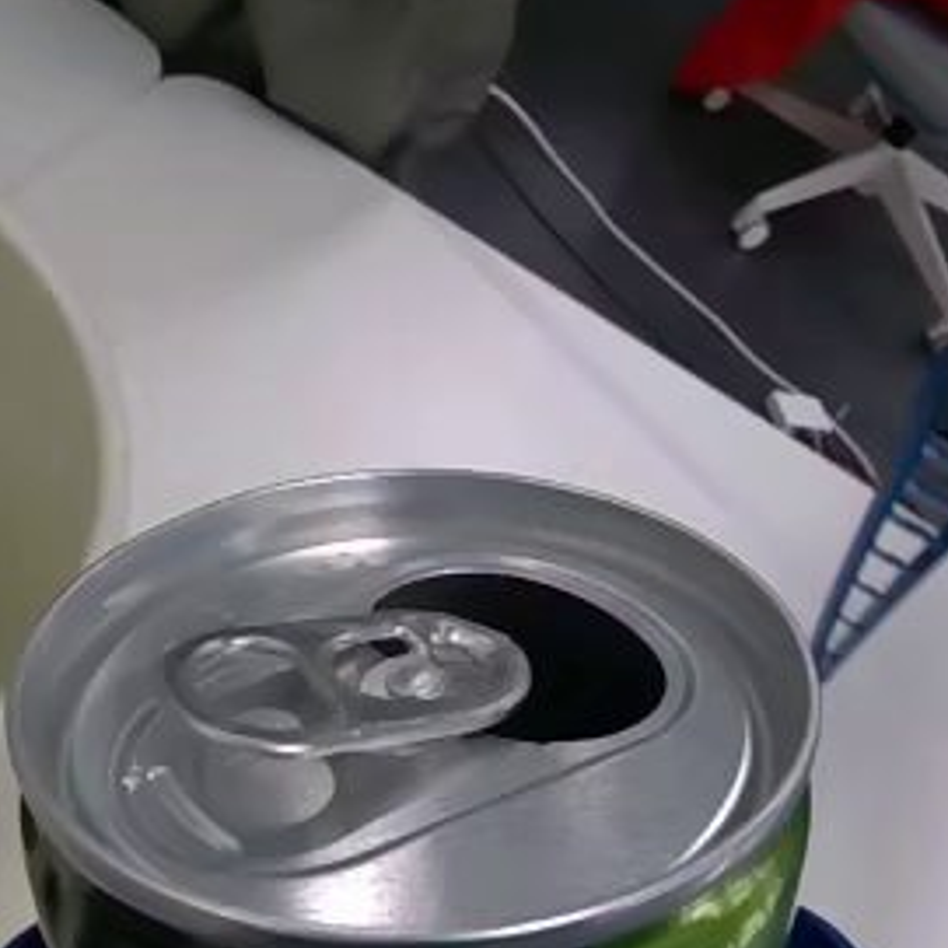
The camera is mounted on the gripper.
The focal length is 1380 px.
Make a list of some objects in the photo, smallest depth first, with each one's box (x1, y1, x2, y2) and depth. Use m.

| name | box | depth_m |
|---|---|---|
| white power strip | [766, 388, 836, 437] | 2.167 |
| white power strip | [486, 84, 878, 486] | 2.176 |

